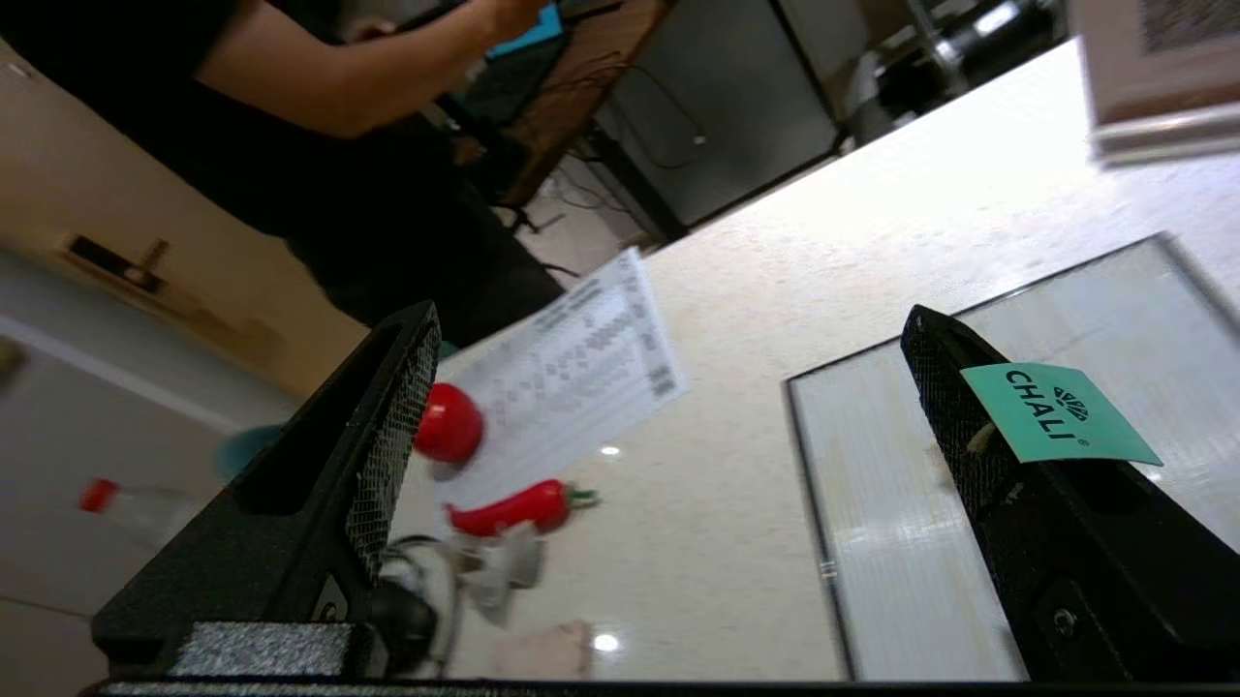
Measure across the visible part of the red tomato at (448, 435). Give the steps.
Physical size ≈ 6.9 cm
Endpoints: (441, 460), (462, 392)
Apparent size = sqrt((462 - 441)^2 + (460 - 392)^2) = 71 px
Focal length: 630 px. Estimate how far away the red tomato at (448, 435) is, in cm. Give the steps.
Distance = focal length * physical size / apparent size = 630 * 6.9 / 71 = 61.2 cm
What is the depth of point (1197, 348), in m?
0.18
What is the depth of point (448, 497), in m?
0.61
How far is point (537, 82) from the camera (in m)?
1.21
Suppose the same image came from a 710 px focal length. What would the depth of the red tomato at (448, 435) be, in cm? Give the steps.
Distance = focal length * physical size / apparent size = 710 * 6.9 / 71 = 69.0 cm
